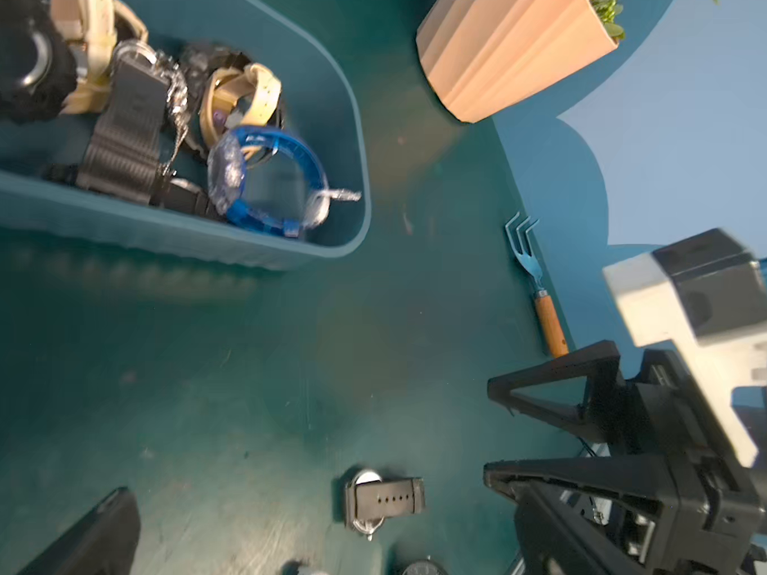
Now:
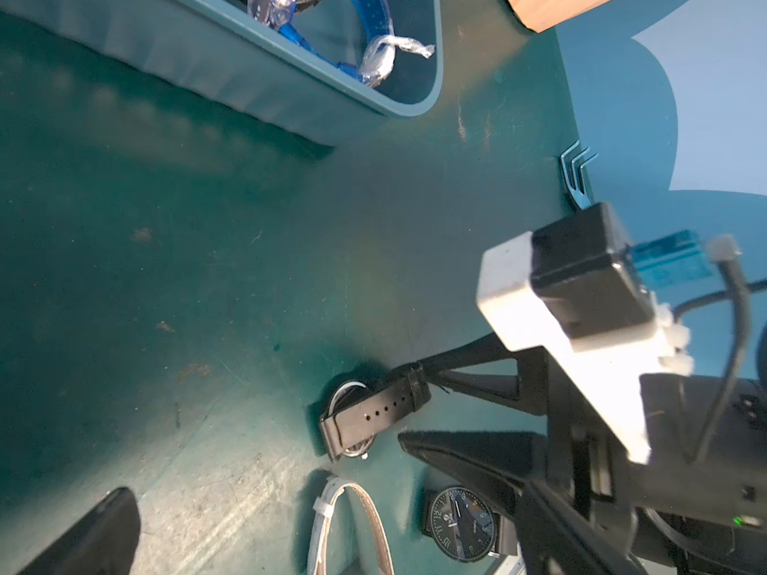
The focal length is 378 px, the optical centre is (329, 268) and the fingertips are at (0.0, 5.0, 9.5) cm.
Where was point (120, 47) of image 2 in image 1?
[106, 239]
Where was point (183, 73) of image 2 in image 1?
[158, 247]
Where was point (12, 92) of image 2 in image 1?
[22, 282]
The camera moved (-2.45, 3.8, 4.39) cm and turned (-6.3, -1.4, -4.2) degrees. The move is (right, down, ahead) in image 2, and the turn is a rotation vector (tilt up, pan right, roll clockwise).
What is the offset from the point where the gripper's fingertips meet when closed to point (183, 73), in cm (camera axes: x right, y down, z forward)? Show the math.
Same point in image 1: (158, 247)
Lens distortion: small, but non-square pixels can throw off triangulation
Estimated depth ≈ 16.6 cm
Right of the camera ≈ -6.4 cm
Down from the camera ≈ -8.1 cm
From the fingertips = (right, down, depth) - fingertips = (-6.4, -8.1, 16.6) - (0.0, 5.0, 9.5) = (-6.4, -13.1, 7.1) cm
Between the fingers? no
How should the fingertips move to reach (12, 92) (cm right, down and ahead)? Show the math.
Same point in image 1: (22, 282)
Lens distortion: small, but non-square pixels can throw off triangulation
Estimated depth ≈ 14.2 cm
Right of the camera ≈ -11.9 cm
Down from the camera ≈ -6.3 cm
From the fingertips = (right, down, depth) - fingertips = (-11.9, -6.3, 14.2) - (0.0, 5.0, 9.5) = (-11.9, -11.3, 4.7) cm
Between the fingers? no
